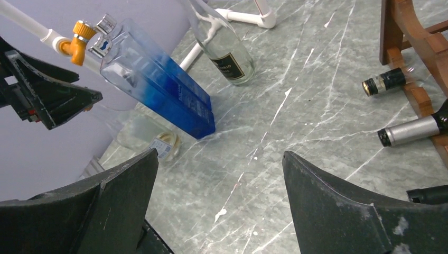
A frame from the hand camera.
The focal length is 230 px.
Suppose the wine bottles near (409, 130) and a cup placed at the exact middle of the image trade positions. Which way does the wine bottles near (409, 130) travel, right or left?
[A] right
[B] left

[B]

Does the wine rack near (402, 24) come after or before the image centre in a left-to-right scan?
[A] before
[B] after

[B]

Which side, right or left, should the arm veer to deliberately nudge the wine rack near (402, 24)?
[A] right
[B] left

[A]

